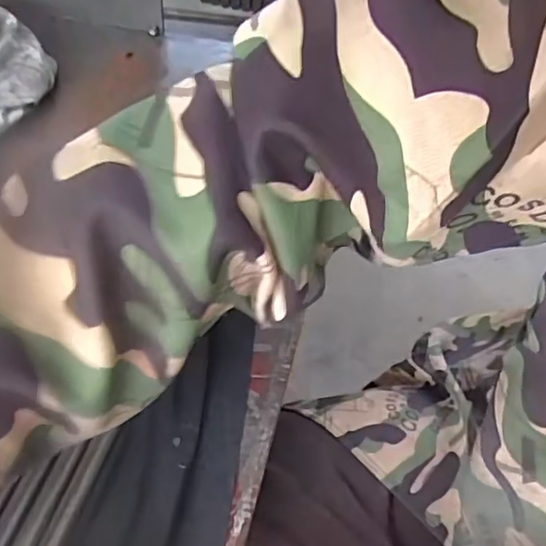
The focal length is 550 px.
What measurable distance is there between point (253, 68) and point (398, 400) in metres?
0.335

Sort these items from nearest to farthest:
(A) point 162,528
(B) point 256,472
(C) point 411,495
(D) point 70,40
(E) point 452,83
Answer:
(E) point 452,83
(A) point 162,528
(B) point 256,472
(C) point 411,495
(D) point 70,40

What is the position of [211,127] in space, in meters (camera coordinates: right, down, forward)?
(-0.024, -0.055, 0.213)

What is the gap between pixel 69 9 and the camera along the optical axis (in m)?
0.633

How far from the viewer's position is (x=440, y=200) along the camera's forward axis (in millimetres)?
199

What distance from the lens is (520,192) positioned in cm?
21.4

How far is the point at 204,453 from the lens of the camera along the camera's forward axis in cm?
33.0

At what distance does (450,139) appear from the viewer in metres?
0.196

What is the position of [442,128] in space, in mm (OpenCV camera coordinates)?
(55, -47, 196)

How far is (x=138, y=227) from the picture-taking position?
0.197 metres

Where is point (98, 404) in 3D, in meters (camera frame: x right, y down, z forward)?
(-0.068, 0.051, 0.204)

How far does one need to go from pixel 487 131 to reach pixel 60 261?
0.152 metres

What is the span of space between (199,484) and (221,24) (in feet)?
5.655

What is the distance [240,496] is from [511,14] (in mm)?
265

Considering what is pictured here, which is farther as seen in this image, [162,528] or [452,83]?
[162,528]

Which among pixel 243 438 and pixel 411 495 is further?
pixel 411 495

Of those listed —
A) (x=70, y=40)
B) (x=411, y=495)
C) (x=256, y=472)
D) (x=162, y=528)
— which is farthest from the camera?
(x=70, y=40)

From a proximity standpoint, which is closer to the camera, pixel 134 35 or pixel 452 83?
pixel 452 83

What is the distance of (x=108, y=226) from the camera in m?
0.195

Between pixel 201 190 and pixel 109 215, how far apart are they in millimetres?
34

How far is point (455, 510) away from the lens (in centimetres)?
40.5

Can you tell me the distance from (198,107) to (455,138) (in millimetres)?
94

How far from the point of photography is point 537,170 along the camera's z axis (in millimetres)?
205
